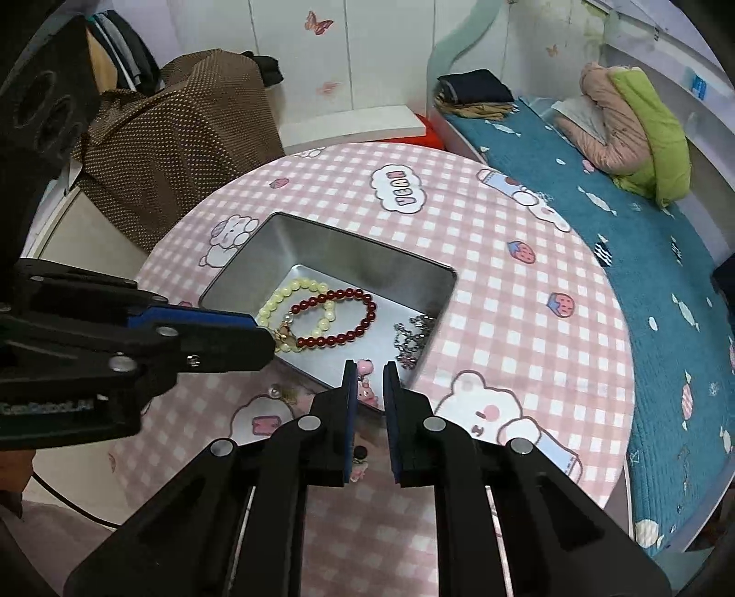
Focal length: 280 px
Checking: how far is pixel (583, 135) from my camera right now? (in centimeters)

80.8 centimeters

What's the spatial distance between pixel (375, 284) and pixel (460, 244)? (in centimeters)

10.0 centimeters

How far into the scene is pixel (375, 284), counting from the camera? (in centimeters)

22.0 centimeters

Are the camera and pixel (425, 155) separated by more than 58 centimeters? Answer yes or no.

No

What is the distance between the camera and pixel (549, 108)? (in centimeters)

98.1 centimeters

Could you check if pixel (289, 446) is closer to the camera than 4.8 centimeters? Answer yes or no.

No

